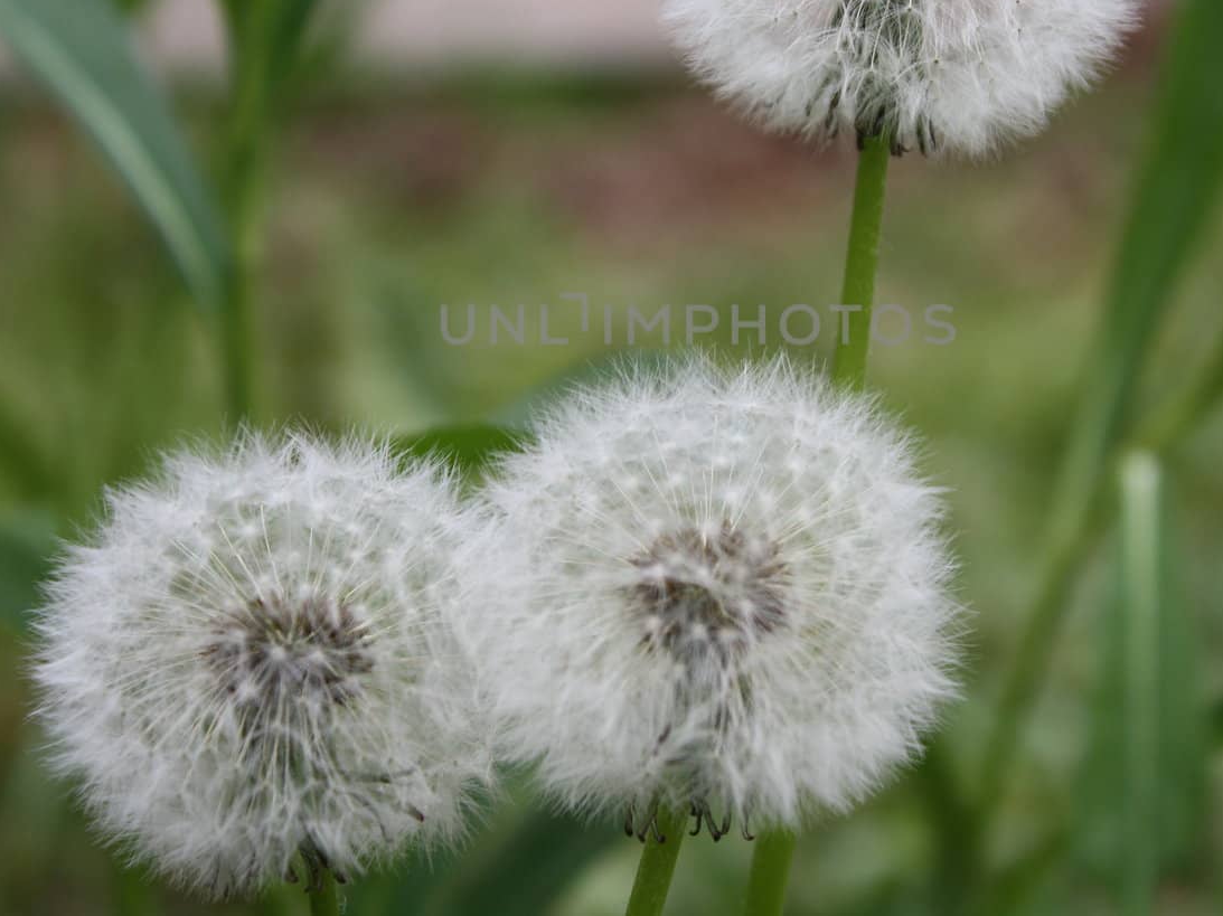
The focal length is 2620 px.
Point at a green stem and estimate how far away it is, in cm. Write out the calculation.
Pixel: (243, 229)
Endpoints: (240, 423), (254, 29)
Size in pixels = √((254 − 240)² + (423 − 29)²) = 394 px
Physical size ≈ 4.6 cm
Distance from the camera = focal length × physical size / size in pixels = 2620 × 4.6 / 394 = 30.6 cm
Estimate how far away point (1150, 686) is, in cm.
28.6
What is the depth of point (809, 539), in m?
0.200
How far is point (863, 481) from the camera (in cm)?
20.2
